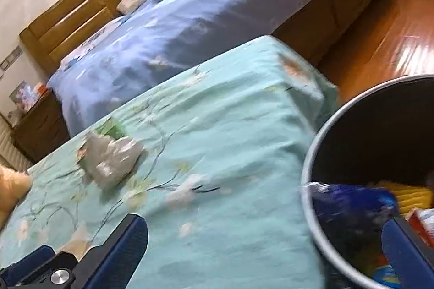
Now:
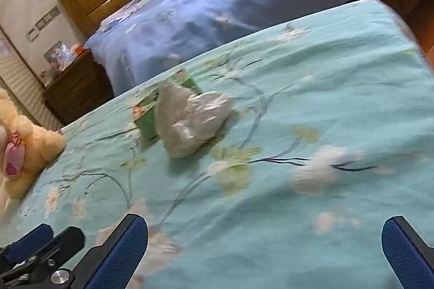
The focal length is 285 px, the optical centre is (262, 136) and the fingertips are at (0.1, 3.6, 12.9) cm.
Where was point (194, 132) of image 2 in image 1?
[114, 169]
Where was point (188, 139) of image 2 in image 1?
[109, 175]
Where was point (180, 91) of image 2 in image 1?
[101, 139]
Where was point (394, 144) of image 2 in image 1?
[233, 169]
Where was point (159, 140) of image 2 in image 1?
[94, 177]
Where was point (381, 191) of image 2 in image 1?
[221, 206]
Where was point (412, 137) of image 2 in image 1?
[247, 164]
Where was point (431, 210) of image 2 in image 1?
[251, 219]
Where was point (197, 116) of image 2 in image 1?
[115, 157]
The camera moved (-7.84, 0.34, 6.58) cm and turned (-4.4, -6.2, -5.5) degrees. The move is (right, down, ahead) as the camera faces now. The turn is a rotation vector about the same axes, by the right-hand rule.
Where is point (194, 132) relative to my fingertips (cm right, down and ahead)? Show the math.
Match in image 1: (114, 169)
Lens distortion: too large to triangulate
Depth by eye ≈ 23.7 cm
Right of the camera = (x − centre x) × depth ÷ focal length = (194 − 262) × 23.7 ÷ 285 = -5.7 cm
Down from the camera = (y − centre y) × depth ÷ focal length = (132 − 136) × 23.7 ÷ 285 = -0.3 cm
From the fingertips = (right, down, depth) − fingertips = (-5.7, -0.3, 23.7) − (0.1, 3.6, 12.9) = (-5.8, -3.9, 10.8) cm
Between the fingers? no
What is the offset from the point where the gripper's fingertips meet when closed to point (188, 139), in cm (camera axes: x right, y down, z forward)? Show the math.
Match in image 1: (109, 175)
Lens distortion: too large to triangulate
Depth by eye ≈ 23.1 cm
Right of the camera ≈ -6.2 cm
Down from the camera ≈ 0.2 cm
From the fingertips = (right, down, depth) − fingertips = (-6.2, 0.2, 23.1) − (0.1, 3.6, 12.9) = (-6.3, -3.4, 10.2) cm
Between the fingers? no
